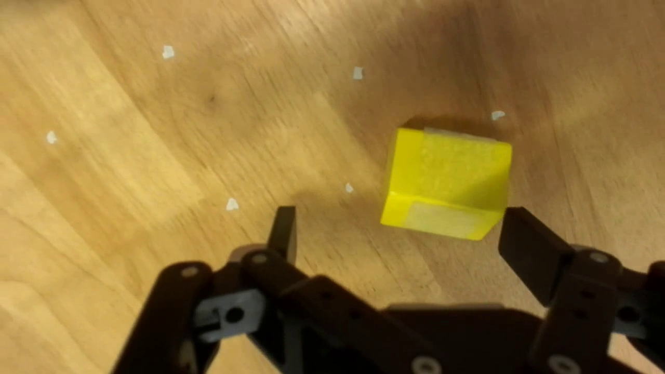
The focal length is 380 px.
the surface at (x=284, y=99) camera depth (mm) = 163
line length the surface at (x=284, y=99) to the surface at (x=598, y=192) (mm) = 139
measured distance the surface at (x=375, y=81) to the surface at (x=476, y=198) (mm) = 63
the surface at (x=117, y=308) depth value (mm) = 222
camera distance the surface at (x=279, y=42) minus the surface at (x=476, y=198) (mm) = 26
